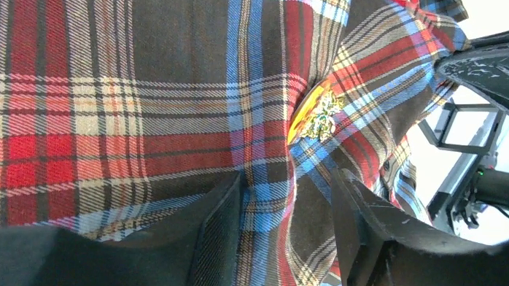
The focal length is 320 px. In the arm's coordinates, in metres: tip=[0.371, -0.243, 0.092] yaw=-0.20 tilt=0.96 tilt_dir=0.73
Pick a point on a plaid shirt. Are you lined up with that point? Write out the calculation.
Plaid shirt: at (152, 60)
Going straight down, the gripper lands at: (290, 176)
Gap right in the image ~ -0.051 m
Gap up in the image ~ 0.052 m
Image right, in the arm's axes = (cos(yaw), sin(yaw)) = (cos(-0.20), sin(-0.20)) = (0.980, -0.199)
Image up, in the arm's axes = (-sin(yaw), cos(yaw)) = (0.199, 0.980)
Move = gap right * image right + gap up * image up = -0.051 * (0.980, -0.199) + 0.052 * (0.199, 0.980) = (-0.040, 0.061) m
Target = tip + move = (0.371, -0.243) + (-0.040, 0.061) = (0.331, -0.182) m
Length of the move = sqrt((-0.040)**2 + 0.061**2) = 0.073 m
Lined up (within 0.02 m)? 0.073 >= 0.02, so no
